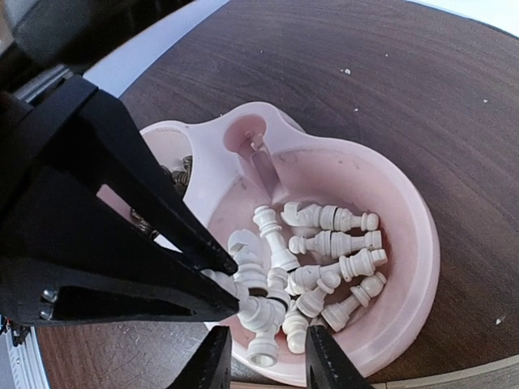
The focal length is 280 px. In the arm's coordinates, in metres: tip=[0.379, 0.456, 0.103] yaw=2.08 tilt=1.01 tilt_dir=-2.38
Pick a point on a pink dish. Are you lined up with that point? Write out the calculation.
Pink dish: at (289, 165)
Spot straight below the gripper: (299, 339)
Offset right in the picture ~ 0.001 m
Offset up in the picture ~ 0.105 m
Picture right, in the arm's axes = (cos(yaw), sin(yaw)) = (cos(2.08), sin(2.08)) = (-0.487, 0.873)
Picture up, in the arm's axes = (-sin(yaw), cos(yaw)) = (-0.873, -0.487)
Move = offset right * picture right + offset up * picture up = 0.001 * (-0.487, 0.873) + 0.105 * (-0.873, -0.487) = (-0.092, -0.050) m
New position = tip + move = (0.379, 0.456) + (-0.092, -0.050) = (0.287, 0.406) m
Distance to move = sqrt((-0.092)**2 + (-0.050)**2) = 0.105 m
Lined up (within 0.02 m)? 0.105 >= 0.02, so no
